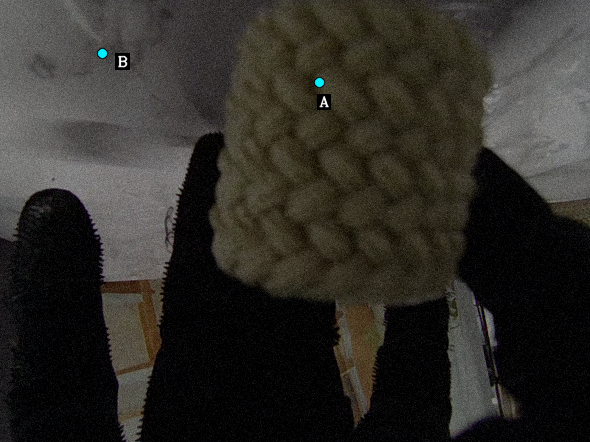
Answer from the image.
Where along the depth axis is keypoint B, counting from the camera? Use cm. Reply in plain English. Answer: 7.6cm from the camera.
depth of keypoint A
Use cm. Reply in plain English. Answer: The depth is 6.3cm.
